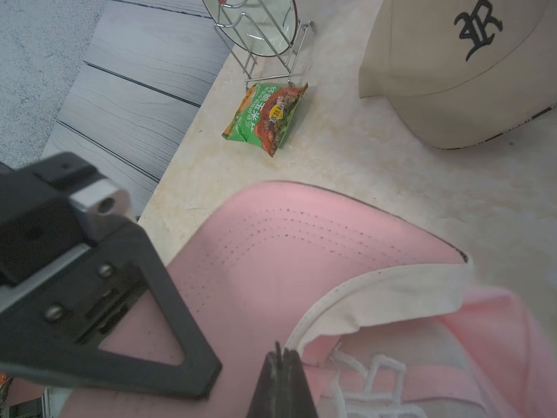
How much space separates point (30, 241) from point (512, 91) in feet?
1.24

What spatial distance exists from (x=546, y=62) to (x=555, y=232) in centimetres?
15.5

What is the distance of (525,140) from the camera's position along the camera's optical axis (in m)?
0.24

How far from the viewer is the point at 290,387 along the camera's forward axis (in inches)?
2.71

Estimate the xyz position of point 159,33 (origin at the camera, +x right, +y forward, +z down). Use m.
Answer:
(-0.268, 0.557, -0.368)

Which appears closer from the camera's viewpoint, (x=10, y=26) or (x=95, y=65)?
(x=10, y=26)

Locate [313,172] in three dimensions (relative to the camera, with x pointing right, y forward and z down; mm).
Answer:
(56, 378, -52)

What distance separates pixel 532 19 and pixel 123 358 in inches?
15.43

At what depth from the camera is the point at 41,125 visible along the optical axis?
0.50 meters

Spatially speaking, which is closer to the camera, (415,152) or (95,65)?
(415,152)

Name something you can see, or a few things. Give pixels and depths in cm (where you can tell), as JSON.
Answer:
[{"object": "white sweatband", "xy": [379, 289]}, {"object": "green snack packet", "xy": [263, 115], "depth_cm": 41.1}, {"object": "brim", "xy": [277, 246]}]

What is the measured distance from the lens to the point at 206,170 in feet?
1.77

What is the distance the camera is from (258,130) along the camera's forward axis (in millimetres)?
414

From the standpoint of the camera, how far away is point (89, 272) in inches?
3.64

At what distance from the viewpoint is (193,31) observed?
592mm

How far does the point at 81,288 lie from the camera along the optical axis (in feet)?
0.29

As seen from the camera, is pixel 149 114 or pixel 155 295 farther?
pixel 149 114

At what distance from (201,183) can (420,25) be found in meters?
0.45
